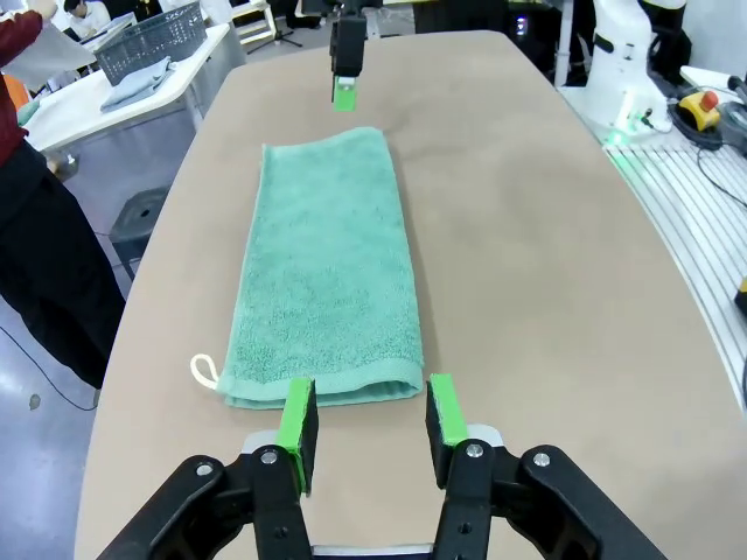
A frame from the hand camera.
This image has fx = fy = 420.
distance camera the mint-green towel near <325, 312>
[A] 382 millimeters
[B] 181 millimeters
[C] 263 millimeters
[A] 382 millimeters
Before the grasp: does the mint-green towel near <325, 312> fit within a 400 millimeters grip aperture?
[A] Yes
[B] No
[A] Yes
